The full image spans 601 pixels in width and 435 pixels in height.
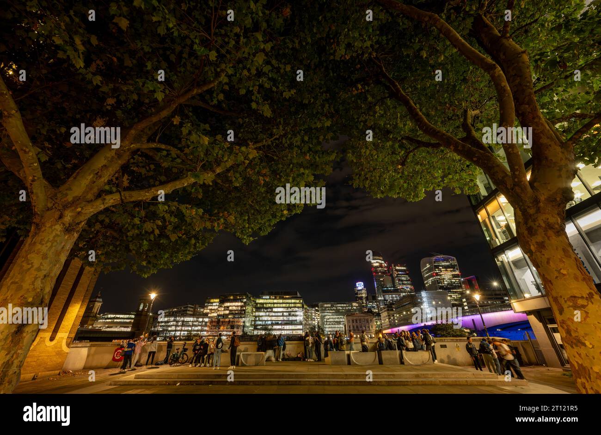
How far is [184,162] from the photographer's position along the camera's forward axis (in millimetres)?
8359

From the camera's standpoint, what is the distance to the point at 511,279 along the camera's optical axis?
20656 mm

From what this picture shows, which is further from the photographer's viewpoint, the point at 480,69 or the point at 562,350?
the point at 562,350

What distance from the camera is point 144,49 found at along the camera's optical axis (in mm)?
6508

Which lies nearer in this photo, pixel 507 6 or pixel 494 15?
pixel 507 6

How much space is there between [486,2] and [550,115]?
5142 mm

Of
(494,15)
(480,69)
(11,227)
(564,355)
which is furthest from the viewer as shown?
(564,355)

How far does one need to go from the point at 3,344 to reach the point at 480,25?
1315 centimetres

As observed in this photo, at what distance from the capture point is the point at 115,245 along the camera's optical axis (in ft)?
33.2

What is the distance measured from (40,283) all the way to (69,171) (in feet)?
18.6

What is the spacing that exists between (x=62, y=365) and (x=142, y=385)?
9.57 m

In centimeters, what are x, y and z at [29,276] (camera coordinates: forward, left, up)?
(491, 573, -124)

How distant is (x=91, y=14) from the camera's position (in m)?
5.93

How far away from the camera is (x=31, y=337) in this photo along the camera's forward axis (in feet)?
16.0

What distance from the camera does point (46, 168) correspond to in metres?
8.49

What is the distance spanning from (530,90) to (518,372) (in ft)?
35.6

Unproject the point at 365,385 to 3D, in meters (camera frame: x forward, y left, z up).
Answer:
(8.23, -2.30, -5.93)

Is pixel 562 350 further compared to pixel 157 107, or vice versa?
pixel 562 350

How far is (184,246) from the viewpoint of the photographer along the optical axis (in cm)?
1091

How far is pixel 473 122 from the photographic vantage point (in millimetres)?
9023

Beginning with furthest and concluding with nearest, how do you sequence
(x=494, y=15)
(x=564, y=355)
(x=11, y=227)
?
(x=564, y=355) → (x=11, y=227) → (x=494, y=15)

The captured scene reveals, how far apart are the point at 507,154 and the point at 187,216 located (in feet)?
27.9

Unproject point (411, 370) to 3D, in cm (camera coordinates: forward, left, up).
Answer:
(1034, -492, -678)
